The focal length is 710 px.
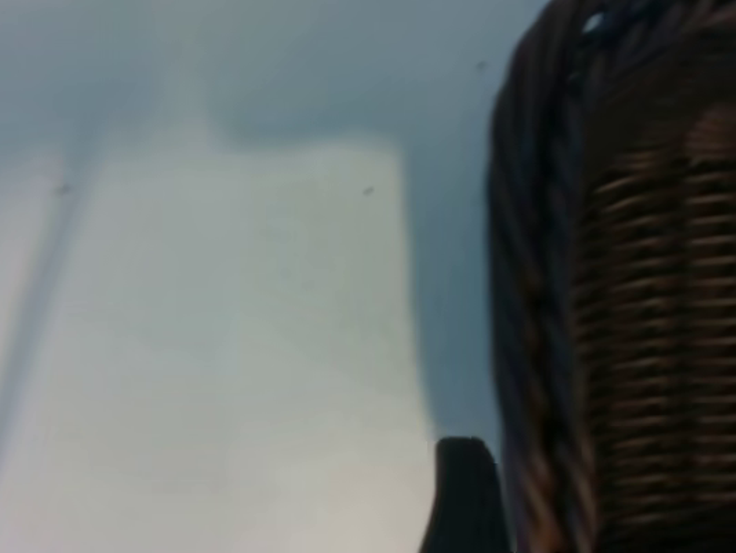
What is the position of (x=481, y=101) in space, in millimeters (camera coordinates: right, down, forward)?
(37, -58, 233)

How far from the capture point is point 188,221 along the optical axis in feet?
0.773

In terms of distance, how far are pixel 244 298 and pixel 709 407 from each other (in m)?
0.166

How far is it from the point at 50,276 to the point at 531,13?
0.180 metres

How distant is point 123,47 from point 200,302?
87 millimetres

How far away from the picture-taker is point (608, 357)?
251mm

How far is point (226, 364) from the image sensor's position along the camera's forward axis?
0.245 m

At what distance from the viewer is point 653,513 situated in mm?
261

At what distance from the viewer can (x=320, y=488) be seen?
0.255 meters

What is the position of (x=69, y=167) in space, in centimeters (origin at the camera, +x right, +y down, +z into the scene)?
(-9.8, -3.6, 23.1)

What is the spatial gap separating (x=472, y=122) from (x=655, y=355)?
0.103m

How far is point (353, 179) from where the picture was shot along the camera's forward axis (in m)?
0.236

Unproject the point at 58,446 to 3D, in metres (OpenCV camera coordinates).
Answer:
(-0.107, 0.058, 0.247)

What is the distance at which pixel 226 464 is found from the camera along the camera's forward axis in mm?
251

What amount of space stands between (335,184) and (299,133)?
0.067ft

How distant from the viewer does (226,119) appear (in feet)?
0.756

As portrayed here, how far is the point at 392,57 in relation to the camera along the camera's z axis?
229 mm

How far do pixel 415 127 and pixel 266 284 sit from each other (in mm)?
72
